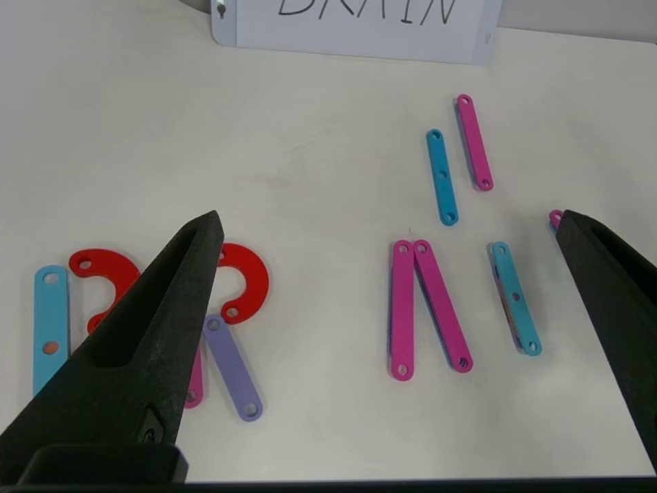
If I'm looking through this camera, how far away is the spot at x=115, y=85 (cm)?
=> 41.7 cm
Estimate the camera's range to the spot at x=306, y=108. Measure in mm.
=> 464 mm
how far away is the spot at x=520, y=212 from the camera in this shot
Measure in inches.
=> 19.1 in
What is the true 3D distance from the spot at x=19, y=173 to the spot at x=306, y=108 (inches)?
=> 10.2 in
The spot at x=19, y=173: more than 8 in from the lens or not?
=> Yes
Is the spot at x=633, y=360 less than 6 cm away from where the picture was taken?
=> No
